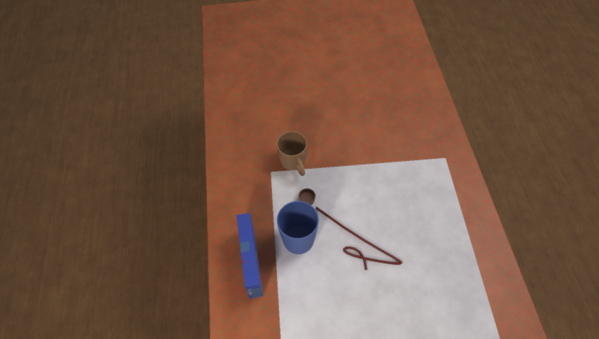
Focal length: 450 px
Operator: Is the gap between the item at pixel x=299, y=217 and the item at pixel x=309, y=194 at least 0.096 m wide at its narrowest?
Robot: No
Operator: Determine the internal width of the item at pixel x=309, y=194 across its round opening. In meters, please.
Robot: 0.038
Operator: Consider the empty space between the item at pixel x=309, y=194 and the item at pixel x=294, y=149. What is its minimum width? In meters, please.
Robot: 0.031
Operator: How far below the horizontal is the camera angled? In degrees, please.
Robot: 58
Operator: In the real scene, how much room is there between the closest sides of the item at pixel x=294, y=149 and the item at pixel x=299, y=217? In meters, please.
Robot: 0.111
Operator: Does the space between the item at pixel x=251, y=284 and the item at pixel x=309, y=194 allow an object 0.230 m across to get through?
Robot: No
